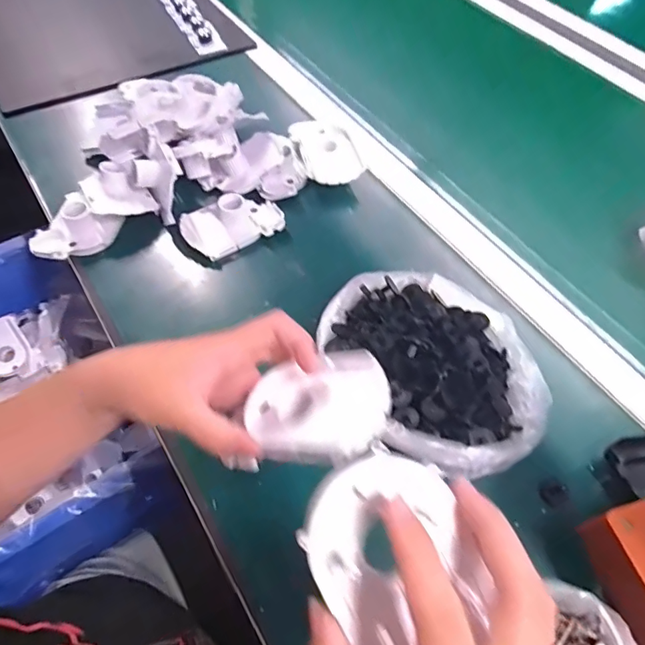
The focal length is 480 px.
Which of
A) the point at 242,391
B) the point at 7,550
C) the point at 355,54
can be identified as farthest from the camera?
the point at 355,54

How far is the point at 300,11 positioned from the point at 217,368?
126.7cm

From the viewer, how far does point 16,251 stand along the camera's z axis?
68.3cm

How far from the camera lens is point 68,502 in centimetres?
50.3

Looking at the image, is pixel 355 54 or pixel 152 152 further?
pixel 355 54

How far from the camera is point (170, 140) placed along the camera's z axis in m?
0.554

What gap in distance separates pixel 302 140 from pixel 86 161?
0.260m

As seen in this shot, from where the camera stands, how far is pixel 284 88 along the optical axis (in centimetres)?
77.2

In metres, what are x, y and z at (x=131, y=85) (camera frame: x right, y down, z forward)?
(-0.234, -0.290, 0.592)

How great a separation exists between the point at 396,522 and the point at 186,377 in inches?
6.16

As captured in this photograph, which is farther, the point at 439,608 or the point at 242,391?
the point at 242,391

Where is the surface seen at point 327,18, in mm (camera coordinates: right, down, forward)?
(13, -776, 1235)

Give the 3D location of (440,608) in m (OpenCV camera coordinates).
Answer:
(0.039, 0.095, 0.161)

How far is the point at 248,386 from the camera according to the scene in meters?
0.310

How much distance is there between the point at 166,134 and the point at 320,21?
92.7cm

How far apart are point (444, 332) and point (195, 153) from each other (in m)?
0.324

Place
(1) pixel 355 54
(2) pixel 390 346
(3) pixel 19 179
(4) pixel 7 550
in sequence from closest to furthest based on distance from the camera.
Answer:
(2) pixel 390 346 → (4) pixel 7 550 → (1) pixel 355 54 → (3) pixel 19 179

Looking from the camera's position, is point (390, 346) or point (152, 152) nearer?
point (390, 346)

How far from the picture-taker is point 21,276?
0.706 meters

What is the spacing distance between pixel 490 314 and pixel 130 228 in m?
0.367

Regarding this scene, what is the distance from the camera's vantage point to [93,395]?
288 millimetres

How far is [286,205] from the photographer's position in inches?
22.20

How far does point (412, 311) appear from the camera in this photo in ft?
1.326
